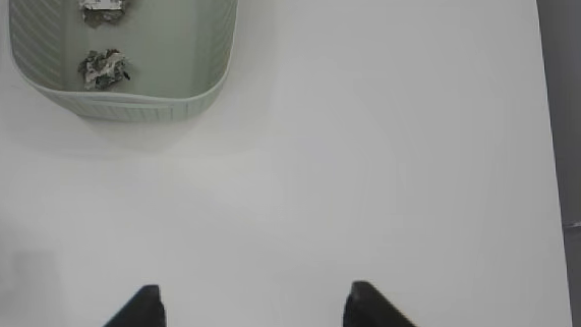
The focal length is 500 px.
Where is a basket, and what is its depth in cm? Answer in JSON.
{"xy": [175, 31], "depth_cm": 44.6}
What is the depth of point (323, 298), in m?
0.424
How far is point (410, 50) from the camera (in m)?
0.469
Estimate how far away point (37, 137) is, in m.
0.418
